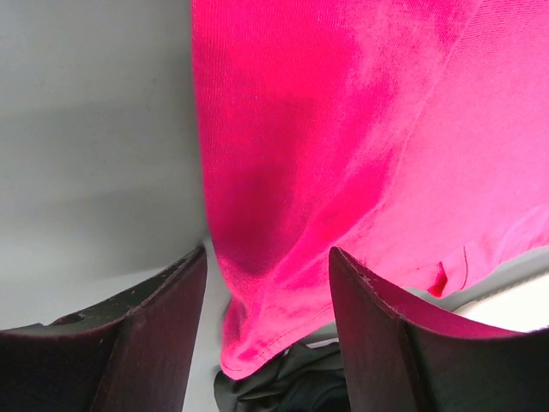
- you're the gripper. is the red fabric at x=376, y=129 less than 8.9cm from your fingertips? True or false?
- true
